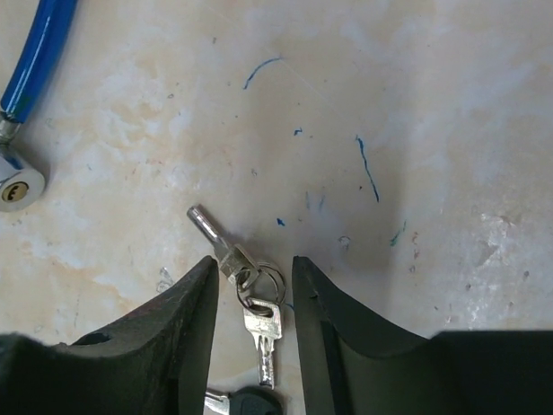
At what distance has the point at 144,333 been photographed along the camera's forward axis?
2.96 inches

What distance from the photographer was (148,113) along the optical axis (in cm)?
16.5

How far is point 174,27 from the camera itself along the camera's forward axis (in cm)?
15.6

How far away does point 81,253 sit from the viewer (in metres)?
0.19

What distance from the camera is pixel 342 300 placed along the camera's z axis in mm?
99

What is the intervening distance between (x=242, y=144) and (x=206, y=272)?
0.06 m

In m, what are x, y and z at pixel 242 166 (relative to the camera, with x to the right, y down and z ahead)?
(-0.014, -0.016, 0.155)

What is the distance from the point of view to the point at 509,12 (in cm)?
12.2

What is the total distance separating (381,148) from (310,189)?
3.0 cm

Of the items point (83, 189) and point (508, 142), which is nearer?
point (508, 142)

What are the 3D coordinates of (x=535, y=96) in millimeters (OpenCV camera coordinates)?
(81, -35, 123)

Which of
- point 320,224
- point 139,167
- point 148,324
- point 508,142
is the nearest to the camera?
point 148,324

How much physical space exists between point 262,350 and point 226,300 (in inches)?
1.02

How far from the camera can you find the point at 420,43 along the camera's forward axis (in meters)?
0.13

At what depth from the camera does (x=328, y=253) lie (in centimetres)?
14.9

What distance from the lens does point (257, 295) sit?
0.523ft

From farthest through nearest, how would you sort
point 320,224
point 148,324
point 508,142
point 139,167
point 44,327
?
point 44,327, point 139,167, point 320,224, point 508,142, point 148,324

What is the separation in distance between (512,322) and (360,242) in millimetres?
57

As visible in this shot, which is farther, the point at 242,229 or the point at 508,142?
the point at 242,229

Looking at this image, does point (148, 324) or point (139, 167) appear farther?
point (139, 167)

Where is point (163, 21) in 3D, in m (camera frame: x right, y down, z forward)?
(-0.046, -0.076, 0.158)

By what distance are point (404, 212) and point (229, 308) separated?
0.08 m

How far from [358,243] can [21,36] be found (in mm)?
182
